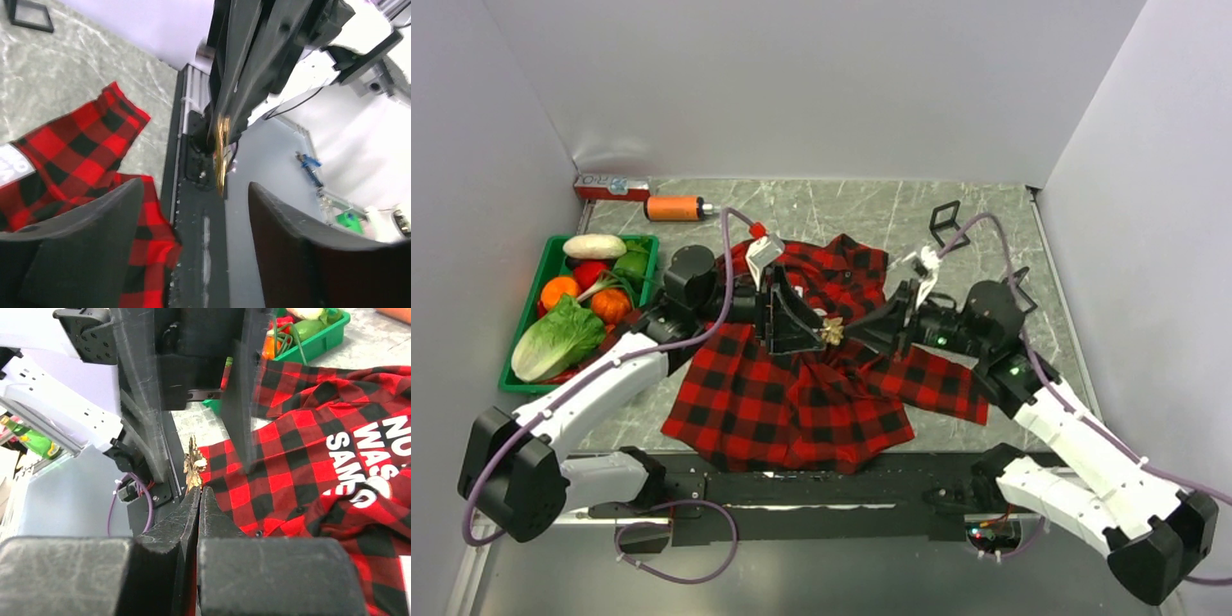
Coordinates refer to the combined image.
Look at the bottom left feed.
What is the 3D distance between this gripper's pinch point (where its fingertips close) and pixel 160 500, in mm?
410

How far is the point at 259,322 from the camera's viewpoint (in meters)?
0.17

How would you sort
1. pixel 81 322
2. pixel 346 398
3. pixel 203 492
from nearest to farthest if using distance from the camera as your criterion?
pixel 203 492
pixel 81 322
pixel 346 398

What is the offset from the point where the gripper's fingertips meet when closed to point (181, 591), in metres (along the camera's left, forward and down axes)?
(0.002, -0.087, 0.014)

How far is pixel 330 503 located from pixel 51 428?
74.0cm

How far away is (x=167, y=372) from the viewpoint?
0.20 metres

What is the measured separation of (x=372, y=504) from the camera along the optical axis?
0.29m

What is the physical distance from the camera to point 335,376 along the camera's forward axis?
509 mm

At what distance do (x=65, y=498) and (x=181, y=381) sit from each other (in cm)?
64.5

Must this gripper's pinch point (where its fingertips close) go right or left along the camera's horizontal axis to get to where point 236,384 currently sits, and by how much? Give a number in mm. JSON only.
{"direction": "right", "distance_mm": 25}

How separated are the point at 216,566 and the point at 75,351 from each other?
1.060 feet

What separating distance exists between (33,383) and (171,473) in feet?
1.00

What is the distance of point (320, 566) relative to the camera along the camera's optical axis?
0.03 meters

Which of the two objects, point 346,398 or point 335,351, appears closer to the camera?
point 346,398

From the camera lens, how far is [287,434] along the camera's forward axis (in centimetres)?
49.6

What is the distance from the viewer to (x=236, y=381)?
7.52 inches

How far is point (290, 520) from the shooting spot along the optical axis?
1.247 feet

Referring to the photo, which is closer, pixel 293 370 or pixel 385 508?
pixel 385 508

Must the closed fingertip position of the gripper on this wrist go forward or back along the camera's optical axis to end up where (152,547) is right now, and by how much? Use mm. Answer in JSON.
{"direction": "back", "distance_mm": 105}

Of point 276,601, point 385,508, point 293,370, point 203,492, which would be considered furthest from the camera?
point 293,370

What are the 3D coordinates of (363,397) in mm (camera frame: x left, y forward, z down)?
(-286, 467, -118)

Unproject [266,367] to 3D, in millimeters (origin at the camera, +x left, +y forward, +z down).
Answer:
(-123, 554, -204)

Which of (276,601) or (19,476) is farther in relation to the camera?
(19,476)

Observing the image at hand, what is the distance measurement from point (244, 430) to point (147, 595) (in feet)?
0.51

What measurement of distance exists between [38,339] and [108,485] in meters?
0.42

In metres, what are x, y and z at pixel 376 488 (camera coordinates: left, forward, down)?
(-0.200, 0.300, 0.034)

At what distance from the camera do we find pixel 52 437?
0.73 m
